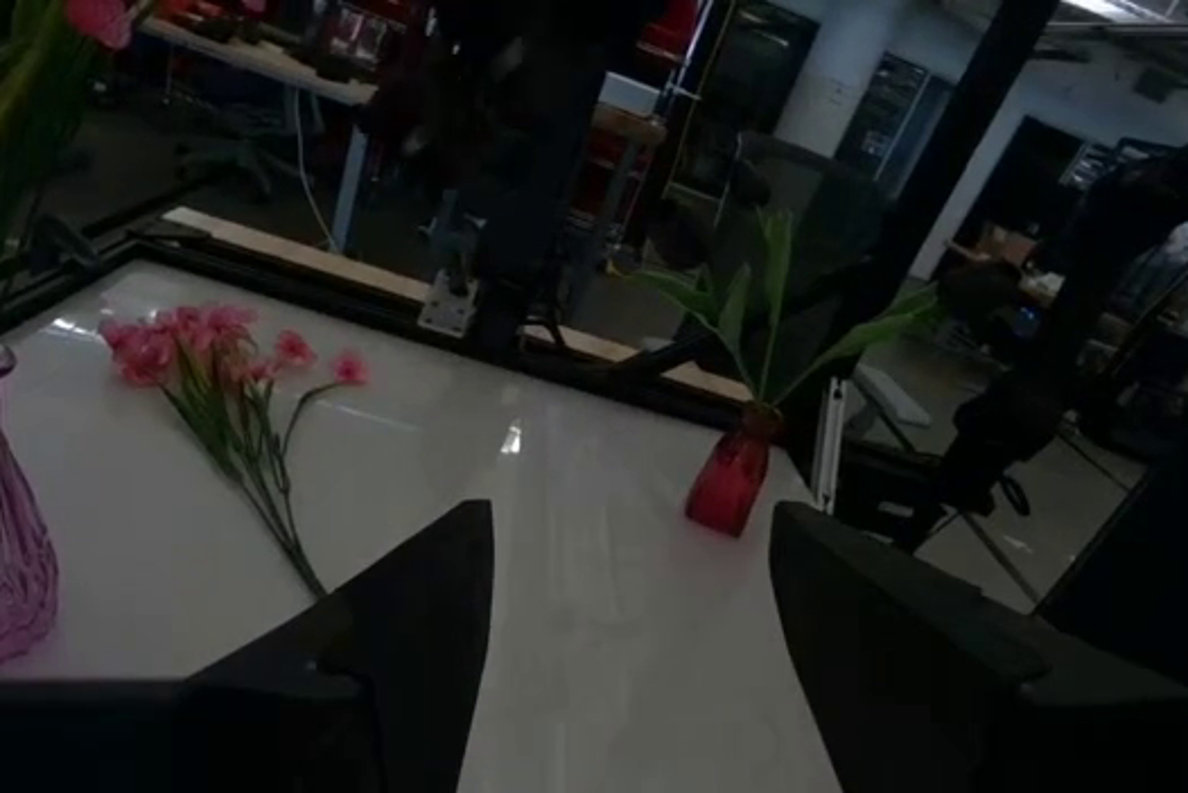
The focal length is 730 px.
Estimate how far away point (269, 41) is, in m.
2.753
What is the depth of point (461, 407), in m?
0.677
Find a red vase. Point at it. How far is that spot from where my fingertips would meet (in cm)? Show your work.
Where the fingertips would meet: pixel (641, 541), depth ≈ 11.0 cm
Red vase: pixel (728, 480), depth ≈ 62.0 cm
Forward = object depth - fingertip depth = 62.0 - 11.0 = 51.0 cm
Right of the fingertips ≈ 12.1 cm
Down from the fingertips ≈ 3.7 cm
Total distance = √(forward² + right² + down²) = √(51.0² + 12.1² + 3.7²) = 52.5 cm
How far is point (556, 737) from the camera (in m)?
0.399
